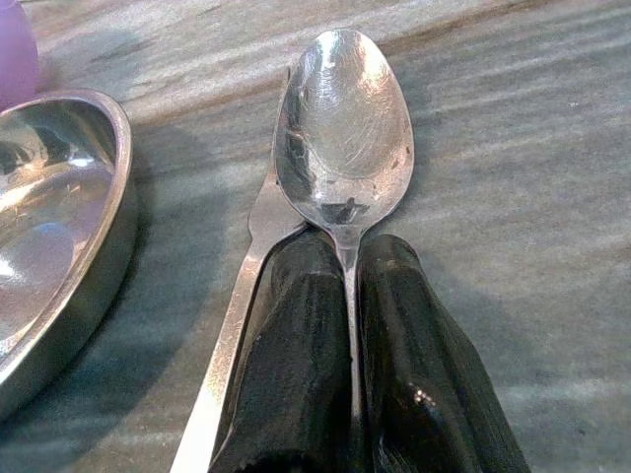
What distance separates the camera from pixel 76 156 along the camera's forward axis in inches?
5.69

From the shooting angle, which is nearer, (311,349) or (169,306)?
(311,349)

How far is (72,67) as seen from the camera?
216mm

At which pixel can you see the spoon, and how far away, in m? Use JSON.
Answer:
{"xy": [343, 134], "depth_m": 0.114}

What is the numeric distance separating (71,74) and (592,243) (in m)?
0.243

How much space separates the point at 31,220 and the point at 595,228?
17.1 centimetres

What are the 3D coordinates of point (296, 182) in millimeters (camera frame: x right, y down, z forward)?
(-5, -14, 115)

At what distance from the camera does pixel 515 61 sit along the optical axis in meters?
0.117

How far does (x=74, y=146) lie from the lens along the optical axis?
14.3 centimetres

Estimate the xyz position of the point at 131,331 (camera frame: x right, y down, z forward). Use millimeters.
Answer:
(-48, 27, 106)

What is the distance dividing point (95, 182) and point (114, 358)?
6.7 cm

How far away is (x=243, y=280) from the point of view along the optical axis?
4.00 inches

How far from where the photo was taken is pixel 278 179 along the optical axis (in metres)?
0.118

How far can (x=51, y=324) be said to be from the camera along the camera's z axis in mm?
85

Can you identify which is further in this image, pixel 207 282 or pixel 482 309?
pixel 207 282

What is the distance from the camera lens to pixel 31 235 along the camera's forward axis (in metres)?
0.138

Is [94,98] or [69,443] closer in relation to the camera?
[69,443]

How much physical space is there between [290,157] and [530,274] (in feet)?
0.228
